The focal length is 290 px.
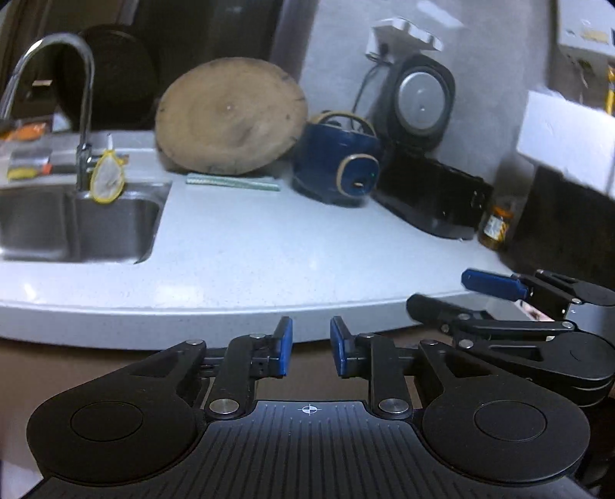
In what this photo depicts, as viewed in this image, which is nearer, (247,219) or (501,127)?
(247,219)

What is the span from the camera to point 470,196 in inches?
24.81

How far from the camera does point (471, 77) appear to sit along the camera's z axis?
76.1 centimetres

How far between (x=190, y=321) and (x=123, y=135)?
2.104ft

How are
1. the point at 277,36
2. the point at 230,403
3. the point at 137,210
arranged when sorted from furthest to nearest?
1. the point at 277,36
2. the point at 137,210
3. the point at 230,403

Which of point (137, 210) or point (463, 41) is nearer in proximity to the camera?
point (137, 210)

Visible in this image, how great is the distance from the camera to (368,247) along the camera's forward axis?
1.751 ft

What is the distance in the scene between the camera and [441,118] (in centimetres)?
82.9

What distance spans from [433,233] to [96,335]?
707 mm

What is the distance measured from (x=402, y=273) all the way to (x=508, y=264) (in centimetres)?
39.0

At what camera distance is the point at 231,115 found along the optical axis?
2.169ft

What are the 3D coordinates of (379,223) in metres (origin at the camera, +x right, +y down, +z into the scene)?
(0.168, -0.070, 0.663)

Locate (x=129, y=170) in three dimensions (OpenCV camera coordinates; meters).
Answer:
(-0.480, -0.223, 0.652)

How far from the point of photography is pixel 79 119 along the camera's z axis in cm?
54.8

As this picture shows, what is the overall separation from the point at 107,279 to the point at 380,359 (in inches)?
12.96

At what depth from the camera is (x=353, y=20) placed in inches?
25.67

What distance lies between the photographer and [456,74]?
0.812 meters

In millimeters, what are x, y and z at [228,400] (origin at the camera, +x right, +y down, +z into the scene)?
(-20, 36, 63)

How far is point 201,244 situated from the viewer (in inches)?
16.18

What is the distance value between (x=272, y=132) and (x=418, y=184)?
1.284 feet

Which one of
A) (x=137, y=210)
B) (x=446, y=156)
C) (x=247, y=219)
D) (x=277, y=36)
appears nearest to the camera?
(x=247, y=219)

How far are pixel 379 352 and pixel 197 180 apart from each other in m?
0.652

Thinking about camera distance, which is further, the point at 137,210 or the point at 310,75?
the point at 310,75
